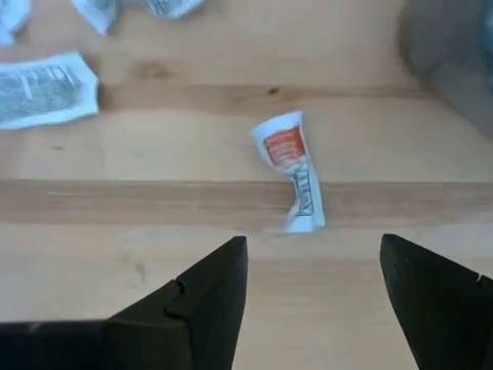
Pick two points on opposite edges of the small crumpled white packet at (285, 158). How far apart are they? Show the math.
Physical span ≈ 6.3 cm
Endpoints: (275, 116), (303, 231)
Apparent span = sqrt((303 - 275)^2 + (231 - 116)^2) = 118 px
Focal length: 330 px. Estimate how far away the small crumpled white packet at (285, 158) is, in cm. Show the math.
Depth = focal length * physical span / apparent span = 330 * 6.3 / 118 = 17.6 cm
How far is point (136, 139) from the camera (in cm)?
16.2
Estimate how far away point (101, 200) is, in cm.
17.4
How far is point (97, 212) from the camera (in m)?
0.176
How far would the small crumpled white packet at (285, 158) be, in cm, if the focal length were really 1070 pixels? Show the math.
Depth = focal length * physical span / apparent span = 1070 * 6.3 / 118 = 57.1 cm
